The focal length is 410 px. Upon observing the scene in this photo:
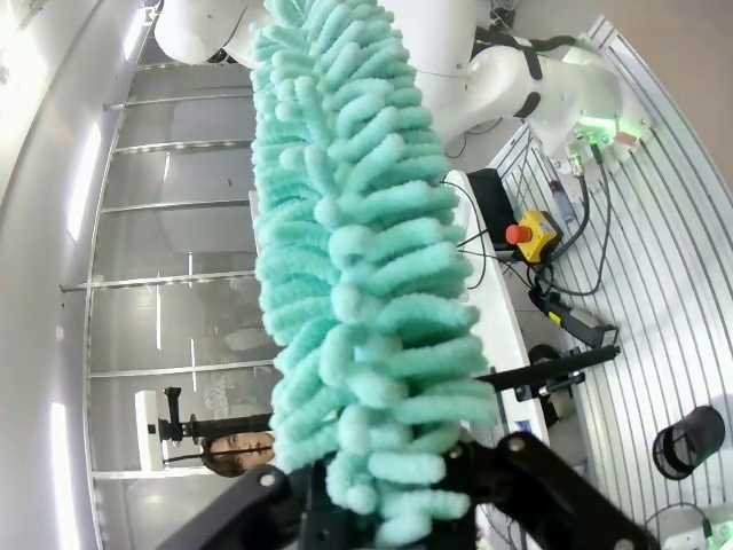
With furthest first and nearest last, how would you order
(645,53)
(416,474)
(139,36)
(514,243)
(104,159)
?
(139,36) > (104,159) > (514,243) > (645,53) > (416,474)

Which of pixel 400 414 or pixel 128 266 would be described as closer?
pixel 400 414

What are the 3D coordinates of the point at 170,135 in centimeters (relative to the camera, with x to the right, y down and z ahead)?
(-170.1, -127.3, 311.3)

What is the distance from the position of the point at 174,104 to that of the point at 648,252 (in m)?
3.857

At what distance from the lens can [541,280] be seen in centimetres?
81.0

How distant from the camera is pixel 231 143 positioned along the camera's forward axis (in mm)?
3242

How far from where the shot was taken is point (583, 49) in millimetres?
591

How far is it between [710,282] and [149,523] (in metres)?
2.701

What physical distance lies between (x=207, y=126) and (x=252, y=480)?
374.0cm

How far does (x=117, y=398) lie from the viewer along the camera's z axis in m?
2.152

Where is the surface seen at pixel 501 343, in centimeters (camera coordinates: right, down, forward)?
(27.6, 12.4, 80.9)

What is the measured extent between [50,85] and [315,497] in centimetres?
315.0

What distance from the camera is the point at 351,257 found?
0.345 feet

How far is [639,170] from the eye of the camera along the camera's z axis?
542 mm

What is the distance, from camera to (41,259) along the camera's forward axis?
2012 millimetres

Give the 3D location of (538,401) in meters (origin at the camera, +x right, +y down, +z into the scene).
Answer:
(0.331, 0.228, 0.720)

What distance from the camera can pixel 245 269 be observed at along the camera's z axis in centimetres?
279.7

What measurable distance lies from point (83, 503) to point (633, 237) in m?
2.820

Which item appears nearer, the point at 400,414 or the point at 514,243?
the point at 400,414

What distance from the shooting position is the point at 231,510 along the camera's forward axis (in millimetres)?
86

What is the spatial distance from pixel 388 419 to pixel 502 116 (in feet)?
1.849

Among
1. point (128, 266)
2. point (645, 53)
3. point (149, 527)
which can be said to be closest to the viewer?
point (645, 53)
